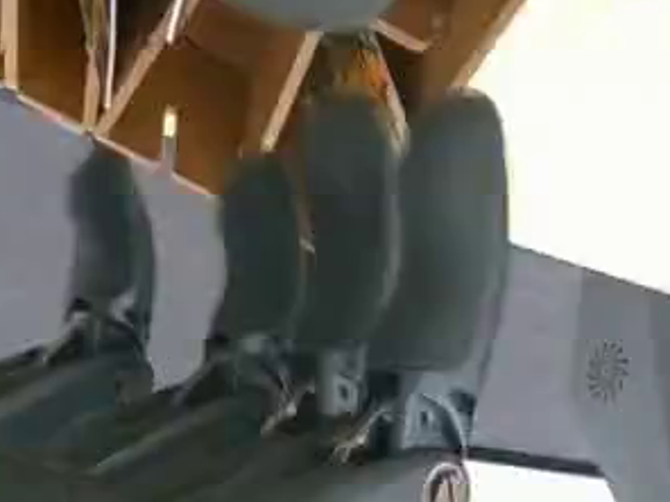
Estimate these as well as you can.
Seen from the camera, the surface at (571, 136) lies at a depth of 0.47 metres.
The depth of the surface at (630, 247) is 0.58 metres.
The depth of the surface at (659, 68) is 0.42 metres.
The estimated distance from the surface at (630, 247) to the surface at (571, 136) is 0.14 metres.
When the surface at (616, 55) and the surface at (512, 421) are compared by camera distance, the farther is the surface at (512, 421).
In this image, the depth of the surface at (621, 329) is roughly 1.45 metres.
